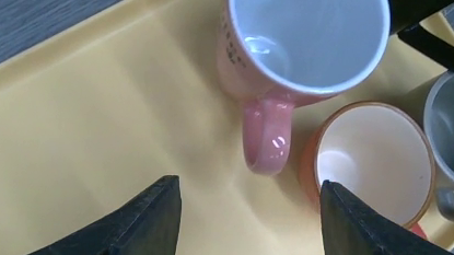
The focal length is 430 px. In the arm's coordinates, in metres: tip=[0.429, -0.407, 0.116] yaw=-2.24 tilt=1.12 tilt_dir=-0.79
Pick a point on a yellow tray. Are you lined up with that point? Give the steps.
Yellow tray: pixel (42, 143)
Spot straight below the gripper: (208, 202)
Offset right in the image ≈ -0.086 m
Offset up in the image ≈ 0.026 m
Image right, in the arm's axes = (cos(yaw), sin(yaw)) = (cos(-2.24), sin(-2.24)) = (-0.620, -0.784)
Image up, in the arm's axes = (-sin(yaw), cos(yaw)) = (0.784, -0.620)
Move = offset right × image right + offset up × image up = -0.086 × (-0.620, -0.784) + 0.026 × (0.784, -0.620) = (0.074, 0.051) m
New position = tip + move = (0.429, -0.407) + (0.074, 0.051) = (0.503, -0.356) m
Distance to move = √(0.074² + 0.051²) = 0.090 m
Lined up (within 0.02 m)? 0.090 ≥ 0.02, so no
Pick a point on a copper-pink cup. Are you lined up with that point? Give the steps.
Copper-pink cup: pixel (306, 23)
Spot straight below the gripper: (208, 202)
Offset right in the image ≈ 0.039 m
Offset up in the image ≈ 0.087 m
Image right, in the arm's axes = (cos(yaw), sin(yaw)) = (cos(-2.24), sin(-2.24)) = (-0.620, -0.784)
Image up, in the arm's axes = (-sin(yaw), cos(yaw)) = (0.784, -0.620)
Move = offset right × image right + offset up × image up = 0.039 × (-0.620, -0.784) + 0.087 × (0.784, -0.620) = (0.044, -0.085) m
New position = tip + move = (0.429, -0.407) + (0.044, -0.085) = (0.473, -0.492) m
Distance to move = √(0.044² + (-0.085)²) = 0.096 m
Lined up (within 0.02 m)? 0.096 ≥ 0.02, so no
